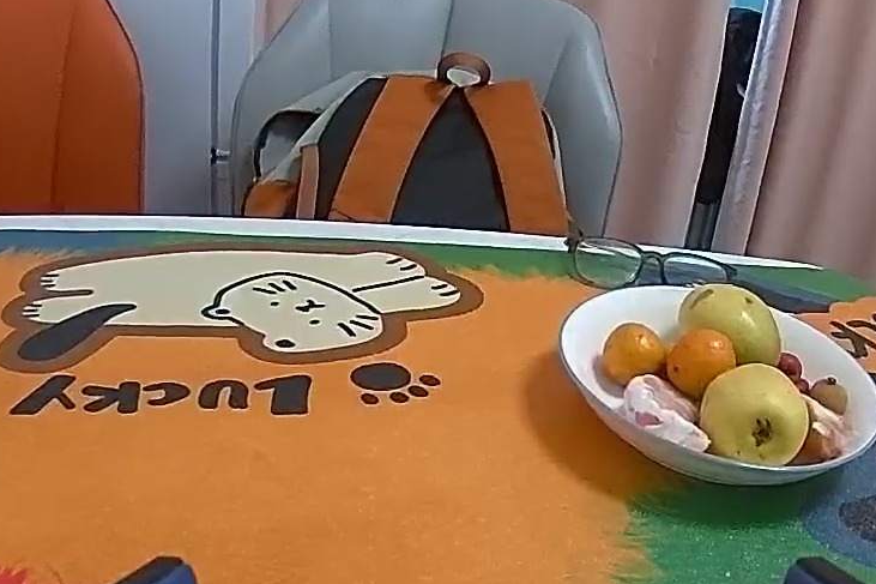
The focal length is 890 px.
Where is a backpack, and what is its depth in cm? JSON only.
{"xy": [438, 150], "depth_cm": 97.4}
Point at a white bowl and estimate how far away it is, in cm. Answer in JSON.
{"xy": [657, 307], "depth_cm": 60.4}
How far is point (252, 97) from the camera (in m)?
1.019
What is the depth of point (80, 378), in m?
0.503
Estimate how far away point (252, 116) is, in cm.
101.9
